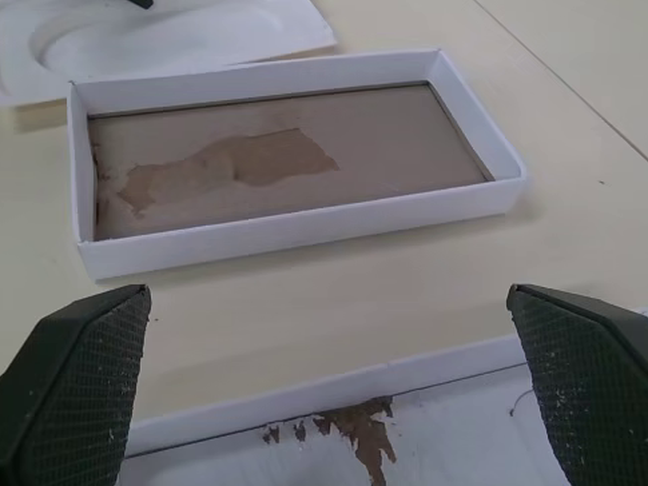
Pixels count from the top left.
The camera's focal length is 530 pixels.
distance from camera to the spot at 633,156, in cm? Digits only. 27.9
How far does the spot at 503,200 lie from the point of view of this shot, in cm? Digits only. 23.6
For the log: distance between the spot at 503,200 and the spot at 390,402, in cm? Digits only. 11.0
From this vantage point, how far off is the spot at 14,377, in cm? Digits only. 6.1
